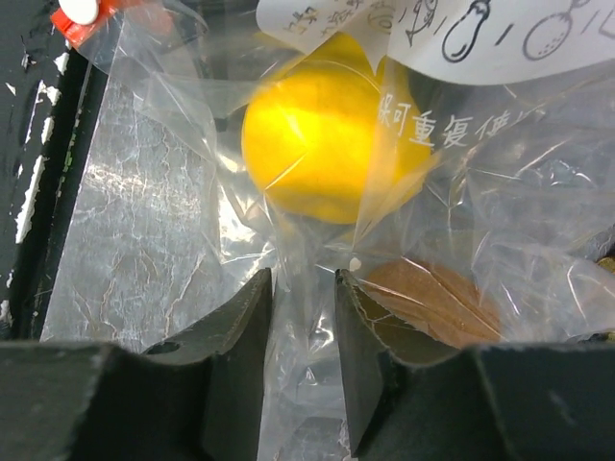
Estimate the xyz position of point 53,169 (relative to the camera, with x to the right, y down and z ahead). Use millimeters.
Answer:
(-133, -33, 194)

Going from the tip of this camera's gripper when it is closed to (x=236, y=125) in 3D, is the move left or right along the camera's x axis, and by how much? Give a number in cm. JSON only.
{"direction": "left", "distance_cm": 3.1}

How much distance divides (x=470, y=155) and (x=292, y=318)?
0.12 m

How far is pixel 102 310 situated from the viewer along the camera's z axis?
20.3 centimetres

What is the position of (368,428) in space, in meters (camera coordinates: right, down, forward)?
(0.011, 0.037, 0.070)

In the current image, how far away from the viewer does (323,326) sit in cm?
20.3

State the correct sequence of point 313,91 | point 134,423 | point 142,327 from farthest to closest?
point 142,327
point 313,91
point 134,423

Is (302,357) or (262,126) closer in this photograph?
(262,126)

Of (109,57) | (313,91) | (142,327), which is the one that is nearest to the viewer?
(313,91)

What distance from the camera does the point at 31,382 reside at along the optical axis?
1.24 inches

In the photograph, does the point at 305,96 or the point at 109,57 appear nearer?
the point at 305,96

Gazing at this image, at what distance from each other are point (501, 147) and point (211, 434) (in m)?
0.19

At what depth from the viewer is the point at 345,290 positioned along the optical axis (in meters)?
0.12

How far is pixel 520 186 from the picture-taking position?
194 mm

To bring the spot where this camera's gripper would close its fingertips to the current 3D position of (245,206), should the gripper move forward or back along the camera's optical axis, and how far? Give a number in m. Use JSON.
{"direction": "forward", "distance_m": 0.045}

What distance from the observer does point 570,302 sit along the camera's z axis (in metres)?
0.20

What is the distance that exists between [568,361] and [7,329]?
259 mm

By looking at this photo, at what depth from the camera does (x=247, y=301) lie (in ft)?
0.35

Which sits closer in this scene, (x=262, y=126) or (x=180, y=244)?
(x=262, y=126)

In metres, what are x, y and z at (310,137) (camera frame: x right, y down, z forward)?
(0.001, -0.039, 0.155)

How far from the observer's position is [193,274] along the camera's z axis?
201 mm

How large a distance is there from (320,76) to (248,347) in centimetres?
12.0

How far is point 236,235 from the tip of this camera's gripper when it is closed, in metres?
0.06

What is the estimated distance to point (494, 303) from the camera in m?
0.20

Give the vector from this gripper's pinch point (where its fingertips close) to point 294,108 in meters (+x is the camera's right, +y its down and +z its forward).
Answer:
(-0.003, -0.068, 0.006)

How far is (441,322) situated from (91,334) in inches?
7.45

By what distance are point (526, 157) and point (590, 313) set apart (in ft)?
0.29
